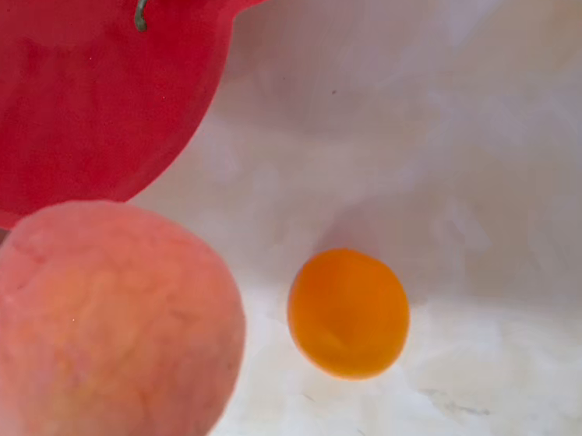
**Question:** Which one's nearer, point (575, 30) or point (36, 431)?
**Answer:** The nearer one is point (36, 431).

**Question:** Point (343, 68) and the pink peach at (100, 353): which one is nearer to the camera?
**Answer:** The pink peach at (100, 353), it seems.

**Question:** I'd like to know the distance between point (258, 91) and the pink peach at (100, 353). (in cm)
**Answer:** The distance is about 11.6 cm.

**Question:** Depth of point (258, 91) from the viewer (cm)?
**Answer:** I'd say 16.6 cm.

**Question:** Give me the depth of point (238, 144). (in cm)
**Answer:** I'd say 16.7 cm.

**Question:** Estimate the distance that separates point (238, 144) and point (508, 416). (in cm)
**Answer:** Straight line: 10.9 cm.

